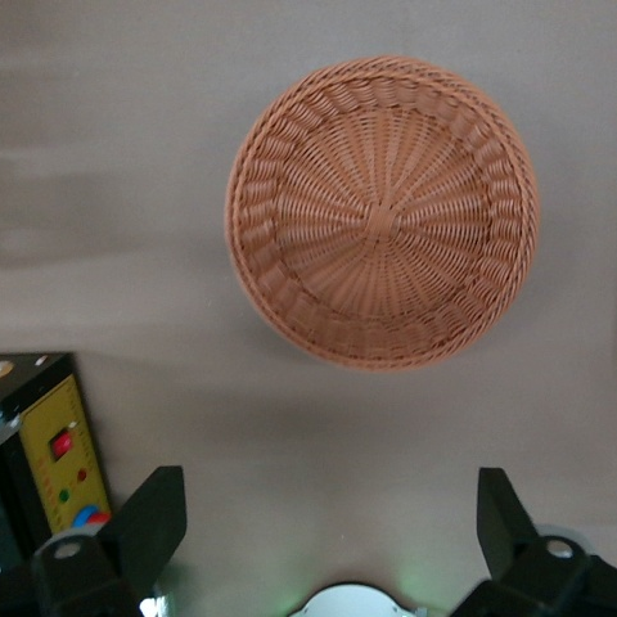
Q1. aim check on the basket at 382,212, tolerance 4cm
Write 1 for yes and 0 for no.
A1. 0

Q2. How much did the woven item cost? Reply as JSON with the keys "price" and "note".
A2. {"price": null, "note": "I can't tell the price from the photo."}

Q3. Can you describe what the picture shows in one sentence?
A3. A round, woven, orange-brown basket sits on a plain grey surface, with a black and yellow device at the left and my dark gripper fingers at the bottom.

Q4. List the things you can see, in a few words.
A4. Wicker basket, black and yellow device, gripper fingers, white rounded object, grey surface

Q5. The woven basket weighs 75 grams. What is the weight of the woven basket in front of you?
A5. 75 grams

